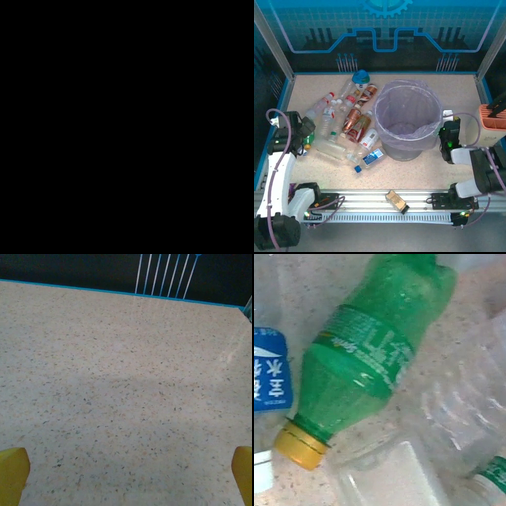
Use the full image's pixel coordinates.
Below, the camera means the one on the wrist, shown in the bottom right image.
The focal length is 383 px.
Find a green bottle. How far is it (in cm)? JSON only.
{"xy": [368, 343], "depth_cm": 22.4}
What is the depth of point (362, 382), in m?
0.221
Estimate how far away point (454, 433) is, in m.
0.266
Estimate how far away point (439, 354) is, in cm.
29.4
